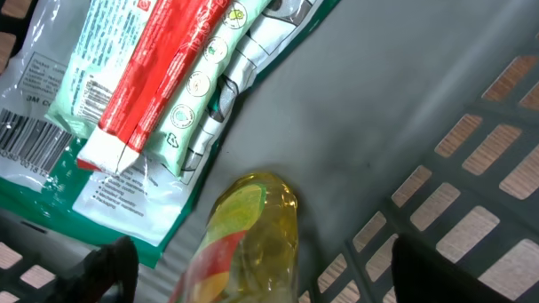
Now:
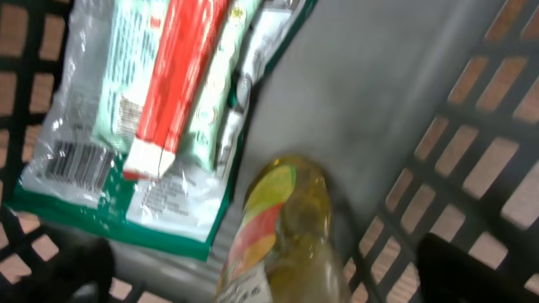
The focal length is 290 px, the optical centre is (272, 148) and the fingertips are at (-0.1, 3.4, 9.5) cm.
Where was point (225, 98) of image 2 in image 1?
[207, 101]
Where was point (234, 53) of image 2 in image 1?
[225, 57]
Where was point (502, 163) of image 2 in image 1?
[479, 234]
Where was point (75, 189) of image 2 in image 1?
[18, 167]
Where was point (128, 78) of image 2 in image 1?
[101, 59]
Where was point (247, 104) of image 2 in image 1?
[229, 112]
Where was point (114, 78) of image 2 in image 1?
[84, 55]
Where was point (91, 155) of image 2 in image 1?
[44, 133]
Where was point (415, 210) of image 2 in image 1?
[382, 258]
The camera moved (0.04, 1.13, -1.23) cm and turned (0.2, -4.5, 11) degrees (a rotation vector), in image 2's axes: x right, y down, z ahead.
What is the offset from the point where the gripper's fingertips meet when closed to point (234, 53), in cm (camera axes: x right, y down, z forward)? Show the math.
Match in image 1: (225, 57)
Lens distortion: small
Corrected for the turn = (225, 57) rotated by (-0.2, 4.5, -11) degrees = (232, 68)
Parallax in y = 68 - 53 = 15 px
Pixels from centre = 68 - 148 = -80 px
Depth = (focal length × move down - pixels from centre × move ahead) / parallax = (290 × 1.13 - (-80) × (-1.23)) / 15 = (327.7 - 98.4) / 15 = 229.3 / 15 = 15.3 cm
Right of the camera = (x - centre x) × depth / focal length = (234 - 272) × 15.3 / 290 = -2.0 cm
Down from the camera = (y - centre y) × depth / focal length = (53 - 148) × 15.3 / 290 = -5.0 cm
From the fingertips = (right, down, depth) - fingertips = (-2.0, -5.0, 15.3) - (-0.1, 3.4, 9.5) = (-1.9, -8.4, 5.8) cm
Is that point where the fingertips would close? no
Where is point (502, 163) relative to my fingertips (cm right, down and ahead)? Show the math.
Match in image 1: (479, 234)
Lens distortion: small
Corrected for the turn = (479, 234) rotated by (-0.2, 4.5, -11) degrees = (530, 195)
Parallax in y = 195 - 163 = 32 px
Pixels from centre = 195 - 148 = 47 px
Depth = (focal length × move down - pixels from centre × move ahead) / parallax = (290 × 1.13 - 47 × (-1.23)) / 32 = (327.7 - (-57.81)) / 32 = 385.51 / 32 = 12.0 cm
Right of the camera = (x - centre x) × depth / focal length = (502 - 272) × 12.0 / 290 = 9.5 cm
Down from the camera = (y - centre y) × depth / focal length = (163 - 148) × 12.0 / 290 = 0.6 cm
From the fingertips = (right, down, depth) - fingertips = (9.5, 0.6, 12.0) - (-0.1, 3.4, 9.5) = (9.6, -2.8, 2.5) cm
Is that point where the fingertips would close? no
